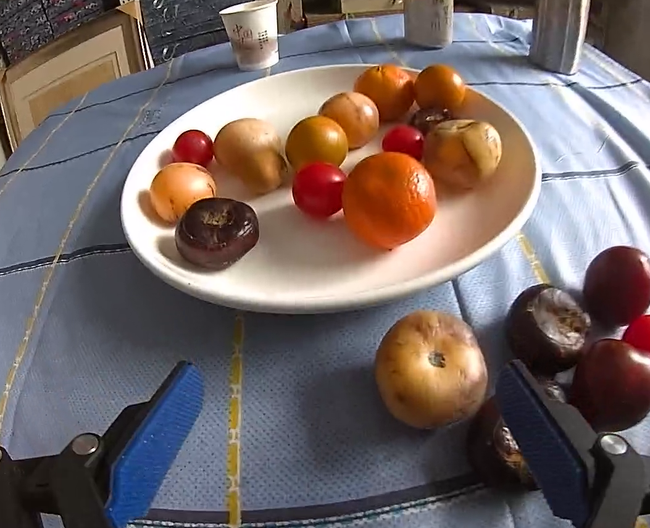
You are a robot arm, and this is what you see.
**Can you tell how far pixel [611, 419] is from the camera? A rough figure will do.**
101 mm

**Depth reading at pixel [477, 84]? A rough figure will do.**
336 mm

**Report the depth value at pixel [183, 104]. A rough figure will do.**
379 mm

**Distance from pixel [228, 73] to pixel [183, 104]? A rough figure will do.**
89 mm

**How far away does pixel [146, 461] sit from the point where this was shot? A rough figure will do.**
74 mm

